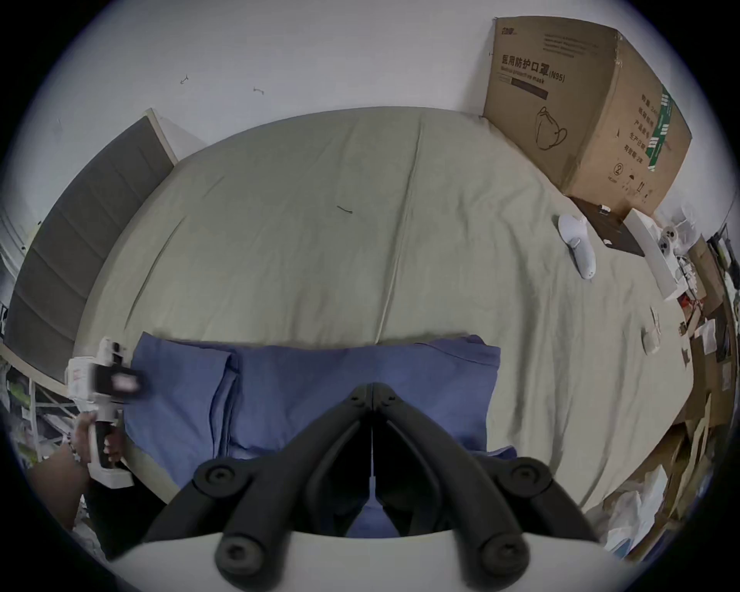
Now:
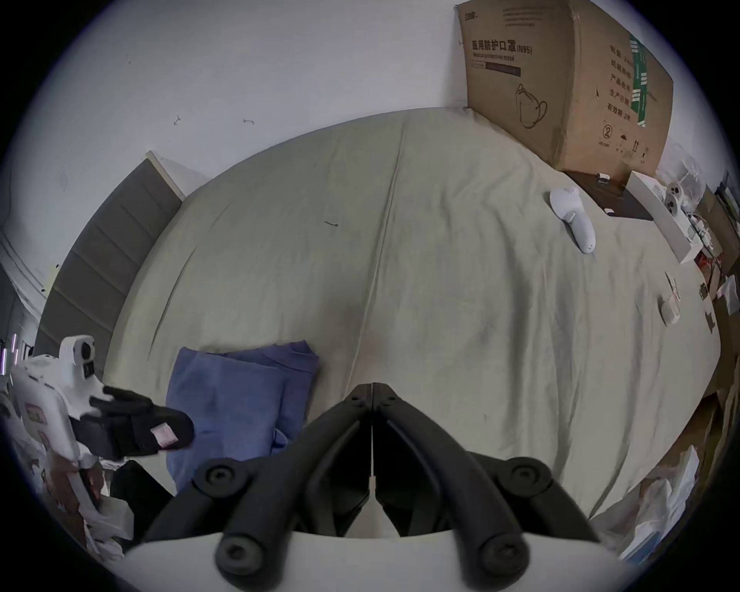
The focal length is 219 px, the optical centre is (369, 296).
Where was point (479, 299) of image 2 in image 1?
[493, 308]
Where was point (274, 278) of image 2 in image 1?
[277, 259]
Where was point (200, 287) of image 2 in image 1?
[189, 259]
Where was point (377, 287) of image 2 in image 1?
[394, 283]
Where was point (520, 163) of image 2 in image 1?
[532, 182]
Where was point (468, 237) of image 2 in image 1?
[484, 246]
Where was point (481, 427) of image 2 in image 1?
[489, 431]
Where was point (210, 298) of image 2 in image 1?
[199, 273]
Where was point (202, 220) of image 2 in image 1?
[195, 187]
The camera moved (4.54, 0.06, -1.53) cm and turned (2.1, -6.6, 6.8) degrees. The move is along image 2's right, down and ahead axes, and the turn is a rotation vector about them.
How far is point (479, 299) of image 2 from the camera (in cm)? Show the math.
Match in image 1: (493, 308)
Lens distortion: too large to triangulate
Estimated depth ~ 22.0 cm
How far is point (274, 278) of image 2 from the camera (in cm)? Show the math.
Match in image 1: (277, 259)
Lens distortion: small
Corrected for the turn = (277, 259) rotated by (-2.1, 6.6, -6.8) degrees = (303, 278)
Parallax in x = 303 - 274 = 29 px
Pixels from centre = 303 - 369 = -66 px
Depth = (focal length * move right - pixels from centre * move ahead) / parallax = (219 * 4.54 - (-66) * (-1.53)) / 29 = (994.26 - 100.98) / 29 = 893.28 / 29 = 30.8 cm
